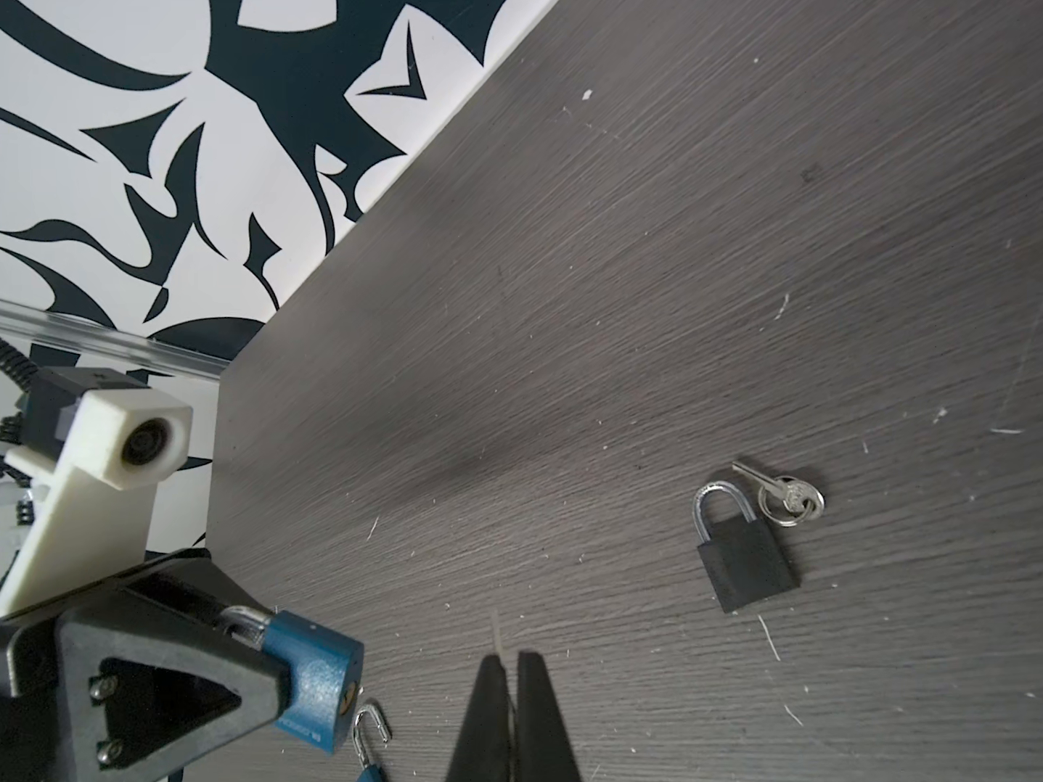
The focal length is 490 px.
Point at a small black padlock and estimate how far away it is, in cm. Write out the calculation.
Position in the image: (749, 569)
Edges: (701, 555), (769, 528)
Apparent size = √((769 - 701)² + (555 - 528)²) = 73 px
Physical size ≈ 3.1 cm
Distance from the camera = focal length · physical size / apparent size = 490 · 3.1 / 73 = 20.8 cm
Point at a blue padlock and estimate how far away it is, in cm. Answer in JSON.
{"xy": [323, 656], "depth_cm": 16.9}
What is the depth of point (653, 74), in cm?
30.9
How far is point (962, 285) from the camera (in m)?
0.185
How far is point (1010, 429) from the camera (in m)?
0.168
